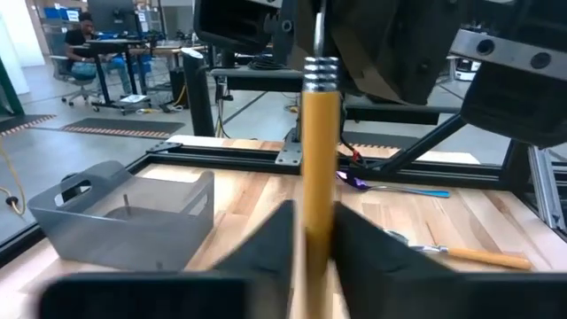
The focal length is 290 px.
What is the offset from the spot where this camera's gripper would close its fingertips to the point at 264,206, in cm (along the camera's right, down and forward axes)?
(-4.6, 5.4, 36.9)

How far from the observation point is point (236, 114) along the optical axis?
145.52 inches

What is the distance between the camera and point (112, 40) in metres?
3.62

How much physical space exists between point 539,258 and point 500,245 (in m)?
0.04

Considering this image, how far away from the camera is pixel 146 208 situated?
1.485 feet

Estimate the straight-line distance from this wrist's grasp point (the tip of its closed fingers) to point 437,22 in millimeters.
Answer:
88

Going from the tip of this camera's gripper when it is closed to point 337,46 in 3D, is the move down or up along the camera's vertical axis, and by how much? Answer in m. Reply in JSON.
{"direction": "up", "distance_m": 0.057}

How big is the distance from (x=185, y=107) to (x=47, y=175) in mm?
2146

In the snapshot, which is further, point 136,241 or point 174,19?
point 174,19

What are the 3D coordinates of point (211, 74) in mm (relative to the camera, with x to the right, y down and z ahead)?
(-247, -287, 944)

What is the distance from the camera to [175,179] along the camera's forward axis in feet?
1.83

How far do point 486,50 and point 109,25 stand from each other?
4.49 metres

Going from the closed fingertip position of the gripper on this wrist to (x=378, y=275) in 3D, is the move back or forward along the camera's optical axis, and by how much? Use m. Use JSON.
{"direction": "back", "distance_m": 0.049}

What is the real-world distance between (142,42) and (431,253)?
14.637 feet

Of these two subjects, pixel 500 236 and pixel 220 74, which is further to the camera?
pixel 220 74

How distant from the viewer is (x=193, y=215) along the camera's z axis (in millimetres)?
357

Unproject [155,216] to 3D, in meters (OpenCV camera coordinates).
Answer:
(-0.202, 0.084, 0.441)

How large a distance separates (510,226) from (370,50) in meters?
0.48

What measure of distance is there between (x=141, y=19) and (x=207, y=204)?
450.9 centimetres

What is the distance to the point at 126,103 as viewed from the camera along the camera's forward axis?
4050mm

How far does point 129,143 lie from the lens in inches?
118.62

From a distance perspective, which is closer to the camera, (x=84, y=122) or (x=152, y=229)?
(x=152, y=229)

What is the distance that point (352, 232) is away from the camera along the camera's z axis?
7.8 cm

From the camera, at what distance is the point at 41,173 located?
7.880 feet

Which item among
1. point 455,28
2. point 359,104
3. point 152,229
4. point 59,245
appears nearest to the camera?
point 455,28

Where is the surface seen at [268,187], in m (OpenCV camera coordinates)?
(-0.032, 0.047, 0.535)

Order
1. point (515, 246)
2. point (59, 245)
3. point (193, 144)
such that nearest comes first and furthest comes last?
point (59, 245)
point (515, 246)
point (193, 144)
